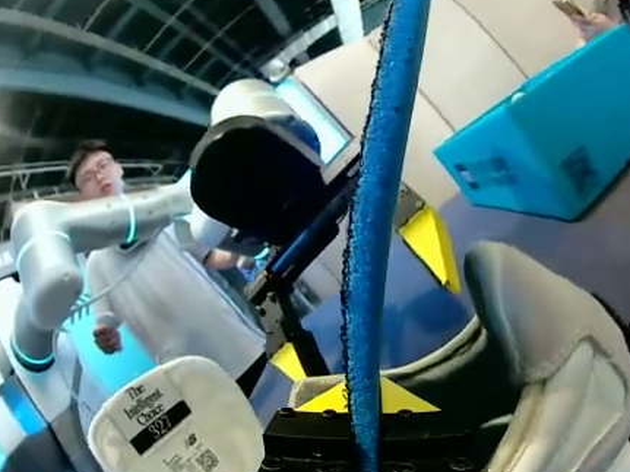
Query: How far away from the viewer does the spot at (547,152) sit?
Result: The spot at (547,152) is at a depth of 9.1 inches.
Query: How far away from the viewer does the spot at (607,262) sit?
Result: The spot at (607,262) is at a depth of 6.2 inches.
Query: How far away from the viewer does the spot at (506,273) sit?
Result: The spot at (506,273) is at a depth of 3.2 inches.
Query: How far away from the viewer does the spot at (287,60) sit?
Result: The spot at (287,60) is at a depth of 197.9 inches.
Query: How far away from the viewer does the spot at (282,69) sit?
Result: The spot at (282,69) is at a depth of 202.8 inches.
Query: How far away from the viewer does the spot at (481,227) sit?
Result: The spot at (481,227) is at a depth of 17.6 inches.
